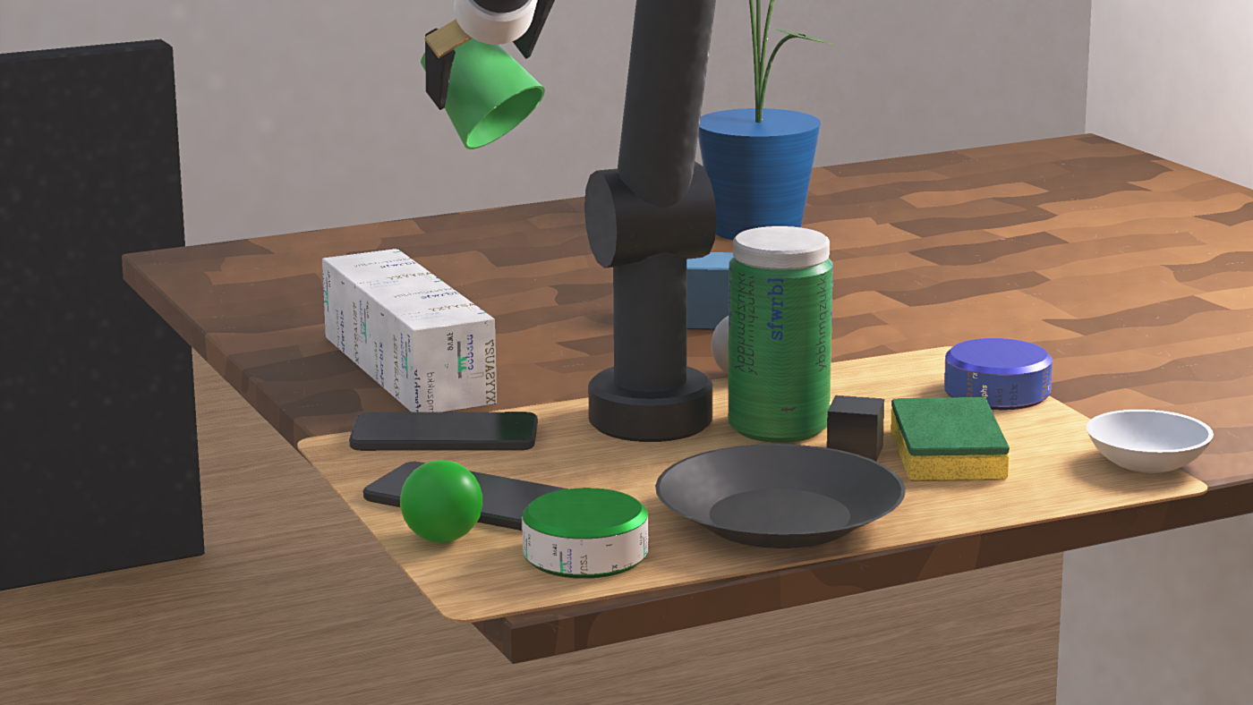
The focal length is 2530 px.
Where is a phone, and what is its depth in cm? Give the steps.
Location: (444, 431)
Opposite edges: (352, 431), (536, 431)
Size in the image = 536 - 352 = 184 px
Actual size ~ 14.1 cm
Distance = focal length * actual size / size in the image = 2530 * 14.1 / 184 = 193.9 cm
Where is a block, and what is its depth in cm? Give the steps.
Location: (856, 425)
Opposite edges: (854, 453), (856, 396)
Size in the image = sqrt((856 - 854)**2 + (453 - 396)**2) = 57 px
Actual size ~ 4.3 cm
Distance = focal length * actual size / size in the image = 2530 * 4.3 / 57 = 190.9 cm
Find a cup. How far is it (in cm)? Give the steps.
Location: (488, 93)
Opposite edges: (452, 121), (514, 59)
Size in the image = sqrt((514 - 452)**2 + (121 - 59)**2) = 88 px
Actual size ~ 8.0 cm
Distance = focal length * actual size / size in the image = 2530 * 8.0 / 88 = 230.0 cm
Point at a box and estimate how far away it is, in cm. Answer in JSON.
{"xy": [410, 331], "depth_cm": 198.4}
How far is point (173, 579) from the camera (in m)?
3.67
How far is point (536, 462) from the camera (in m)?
1.90
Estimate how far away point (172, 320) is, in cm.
231.0
